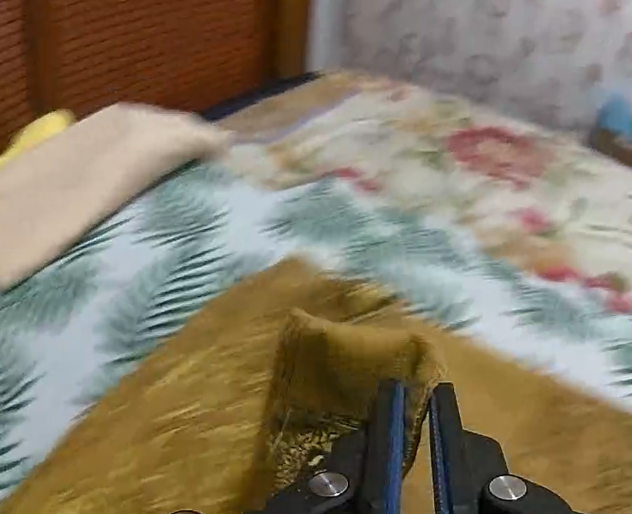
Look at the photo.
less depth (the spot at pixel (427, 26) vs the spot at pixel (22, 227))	the spot at pixel (22, 227)
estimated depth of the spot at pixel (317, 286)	29.6 centimeters
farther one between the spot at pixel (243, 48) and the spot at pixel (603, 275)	the spot at pixel (243, 48)
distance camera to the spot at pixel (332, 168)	98.9 centimeters
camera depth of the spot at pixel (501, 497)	6.6 centimeters
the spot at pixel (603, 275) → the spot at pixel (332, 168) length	58.2 centimeters
